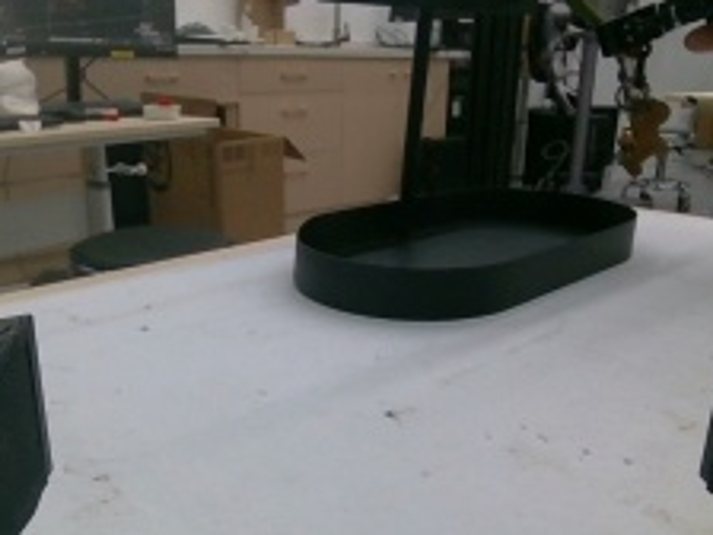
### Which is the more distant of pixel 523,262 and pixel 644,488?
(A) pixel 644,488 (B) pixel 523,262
B

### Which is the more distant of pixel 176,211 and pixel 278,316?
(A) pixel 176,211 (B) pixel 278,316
A

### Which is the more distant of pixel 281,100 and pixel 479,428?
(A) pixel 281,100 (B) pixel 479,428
A

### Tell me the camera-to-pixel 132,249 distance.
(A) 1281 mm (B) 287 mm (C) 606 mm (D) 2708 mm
A

